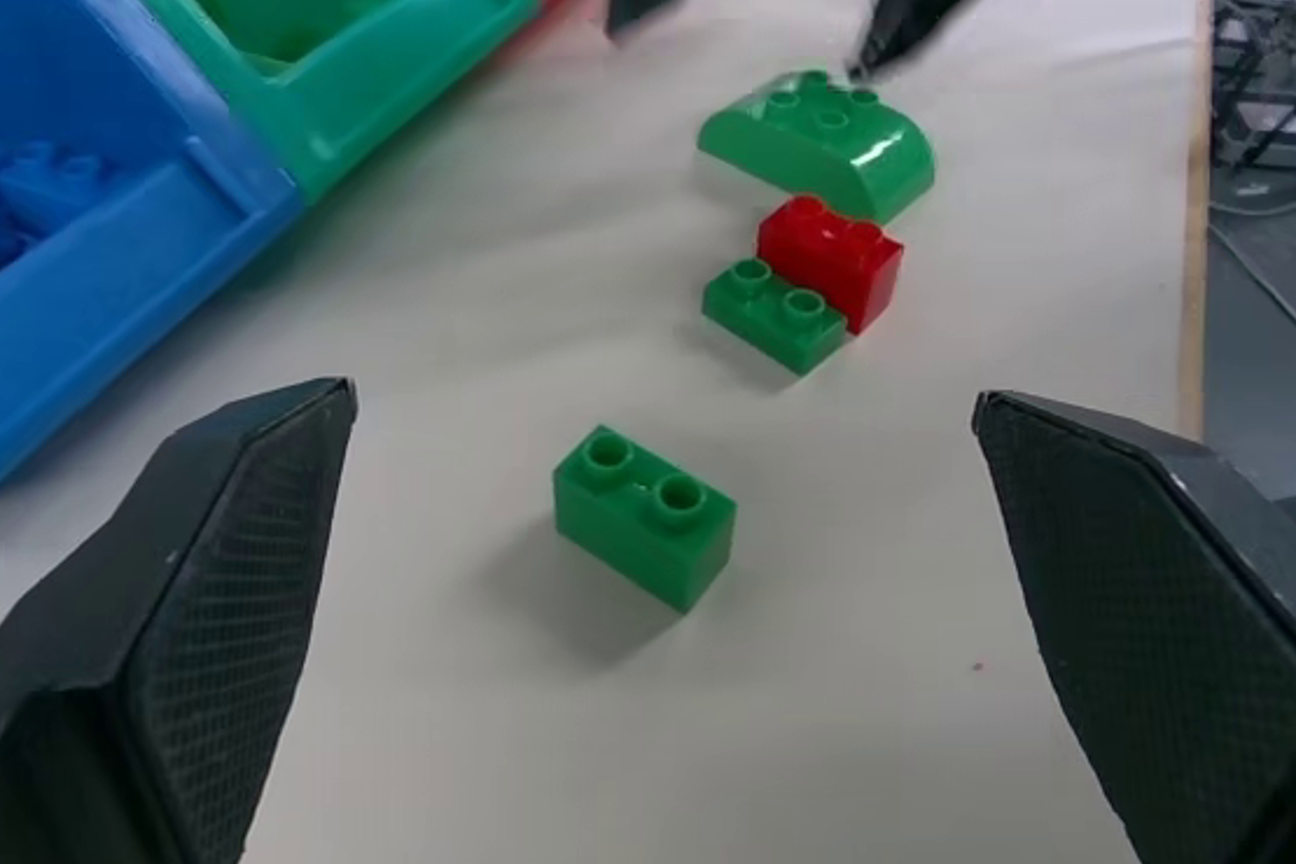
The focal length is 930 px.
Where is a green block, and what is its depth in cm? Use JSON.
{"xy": [631, 507], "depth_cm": 17.0}
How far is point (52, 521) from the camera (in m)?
0.19
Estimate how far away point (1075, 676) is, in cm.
8.1
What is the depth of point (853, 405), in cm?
21.2
